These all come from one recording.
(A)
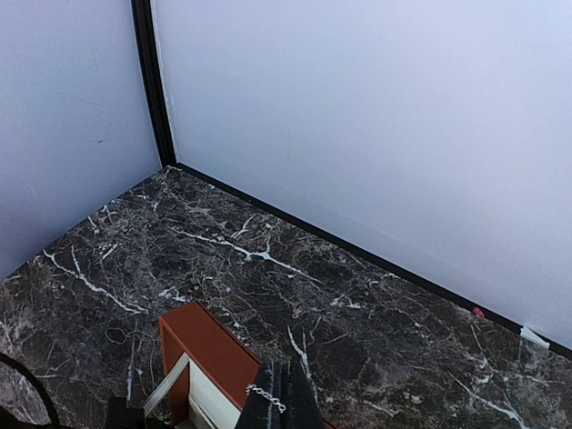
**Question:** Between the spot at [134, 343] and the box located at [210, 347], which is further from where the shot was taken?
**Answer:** the spot at [134, 343]

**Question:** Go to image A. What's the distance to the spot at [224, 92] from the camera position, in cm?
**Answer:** about 52.1 centimeters

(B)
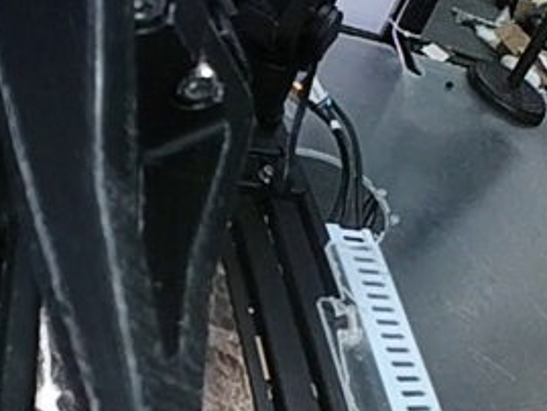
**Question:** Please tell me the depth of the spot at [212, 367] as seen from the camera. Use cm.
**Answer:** about 37.6 centimeters

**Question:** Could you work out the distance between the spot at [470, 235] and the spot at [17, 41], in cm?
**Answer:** about 53.8 centimeters

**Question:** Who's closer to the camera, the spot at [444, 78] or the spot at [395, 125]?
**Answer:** the spot at [395, 125]

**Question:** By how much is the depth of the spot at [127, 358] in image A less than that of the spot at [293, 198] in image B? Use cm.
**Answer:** 17.1 centimeters

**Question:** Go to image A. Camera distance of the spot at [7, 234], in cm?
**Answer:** about 44.3 centimeters

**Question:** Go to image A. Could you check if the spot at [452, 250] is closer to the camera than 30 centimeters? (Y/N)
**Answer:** N

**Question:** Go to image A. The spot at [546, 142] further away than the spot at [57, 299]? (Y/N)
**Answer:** N

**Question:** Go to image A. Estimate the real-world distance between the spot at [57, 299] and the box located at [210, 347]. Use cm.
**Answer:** about 41.4 centimeters

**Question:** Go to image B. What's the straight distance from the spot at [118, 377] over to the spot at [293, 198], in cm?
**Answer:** about 44.3 centimeters

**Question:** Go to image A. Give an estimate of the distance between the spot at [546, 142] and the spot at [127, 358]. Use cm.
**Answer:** about 57.9 centimeters

